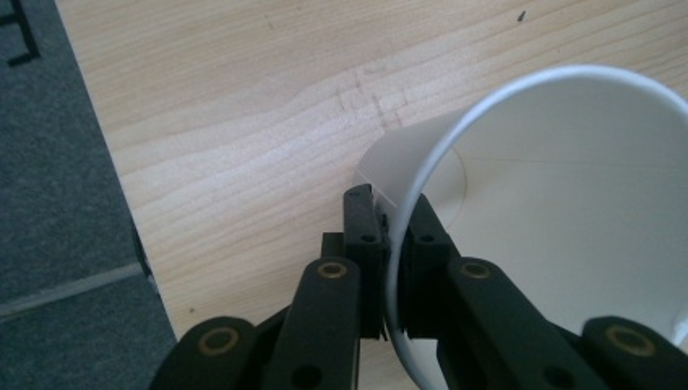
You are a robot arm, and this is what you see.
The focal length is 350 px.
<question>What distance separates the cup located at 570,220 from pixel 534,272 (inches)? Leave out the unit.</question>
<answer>1.1</answer>
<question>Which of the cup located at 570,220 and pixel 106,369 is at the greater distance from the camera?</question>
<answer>pixel 106,369</answer>
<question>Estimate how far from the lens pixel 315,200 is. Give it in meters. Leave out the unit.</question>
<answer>0.197</answer>
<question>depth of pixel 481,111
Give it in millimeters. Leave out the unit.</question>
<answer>76</answer>
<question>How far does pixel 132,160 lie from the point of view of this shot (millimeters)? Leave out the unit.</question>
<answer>192</answer>
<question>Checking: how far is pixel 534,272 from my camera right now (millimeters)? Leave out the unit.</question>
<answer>162</answer>
